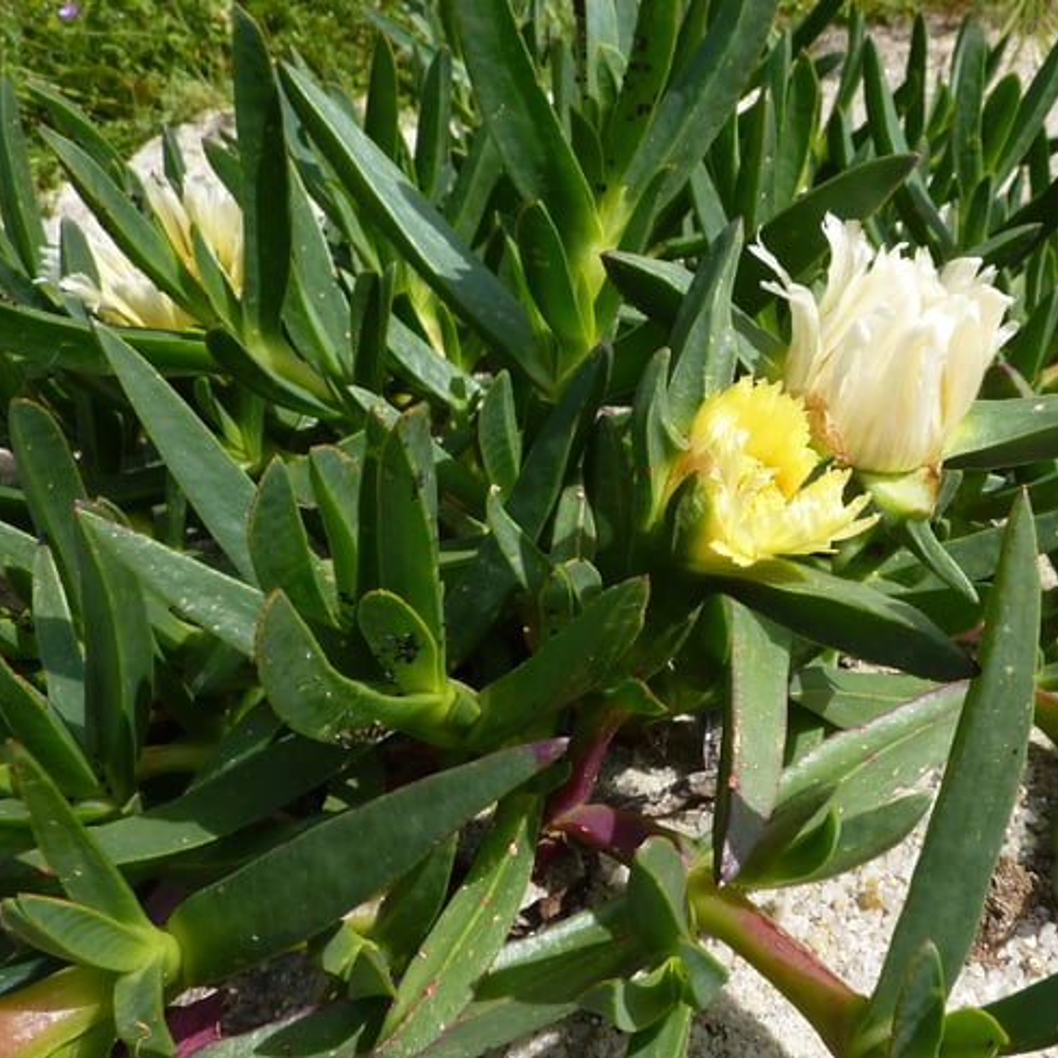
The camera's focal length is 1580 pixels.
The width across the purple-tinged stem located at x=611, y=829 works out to 1 cm.
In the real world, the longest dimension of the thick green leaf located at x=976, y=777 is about 9 cm.
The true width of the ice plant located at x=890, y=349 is 4 cm.
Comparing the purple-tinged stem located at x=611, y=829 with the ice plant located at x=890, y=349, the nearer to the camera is the ice plant.
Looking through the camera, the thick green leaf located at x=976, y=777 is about 26 cm away.
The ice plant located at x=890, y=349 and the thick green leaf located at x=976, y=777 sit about 7 cm from each other.
